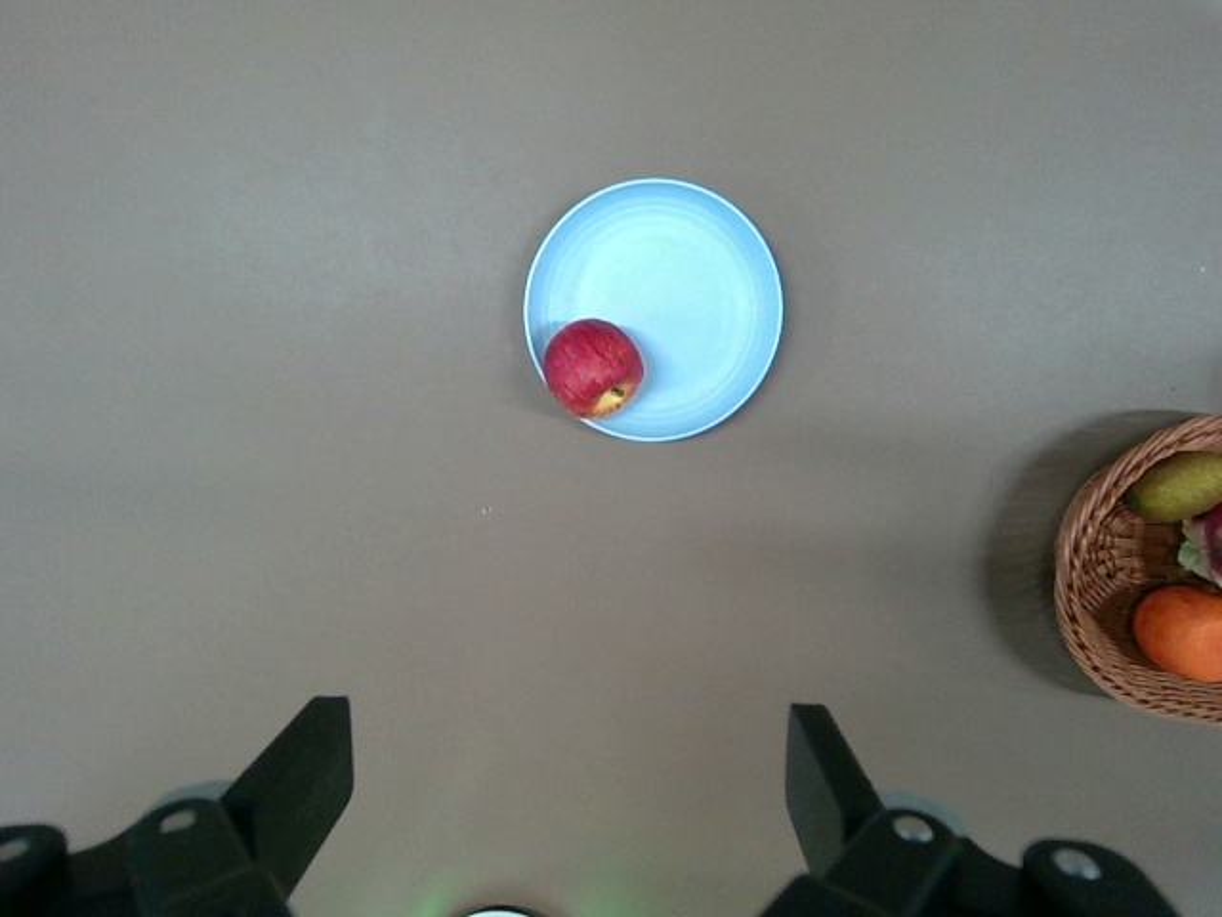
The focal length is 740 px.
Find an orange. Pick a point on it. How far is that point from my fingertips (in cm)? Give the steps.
Where the fingertips would meet: at (570, 746), depth ≈ 16.4 cm
Orange: at (1177, 619), depth ≈ 55.9 cm
Forward = object depth - fingertip depth = 55.9 - 16.4 = 39.5 cm
Right of the fingertips ≈ 43.7 cm
Down from the fingertips ≈ 5.4 cm
Total distance = sqrt(forward^2 + right^2 + down^2) = sqrt(39.5^2 + 43.7^2 + 5.4^2) = 59.2 cm
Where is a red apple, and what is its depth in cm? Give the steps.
Location: (592, 362)
Edges: (558, 333), (627, 402)
Size in the image = sqrt((627 - 558)^2 + (402 - 333)^2) = 98 px
Actual size ≈ 7.2 cm
Distance = focal length * actual size / size in the image = 740 * 7.2 / 98 = 54.4 cm
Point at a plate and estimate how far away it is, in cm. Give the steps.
Location: (655, 256)
Edges: (563, 217), (747, 401)
Size in the image = sqrt((747 - 563)^2 + (401 - 217)^2) = 260 px
Actual size ≈ 20.1 cm
Distance = focal length * actual size / size in the image = 740 * 20.1 / 260 = 57.2 cm
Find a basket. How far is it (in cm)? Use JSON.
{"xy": [1114, 554], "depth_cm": 60.1}
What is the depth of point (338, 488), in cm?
63.3
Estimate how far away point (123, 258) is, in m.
0.603
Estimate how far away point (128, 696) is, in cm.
67.6
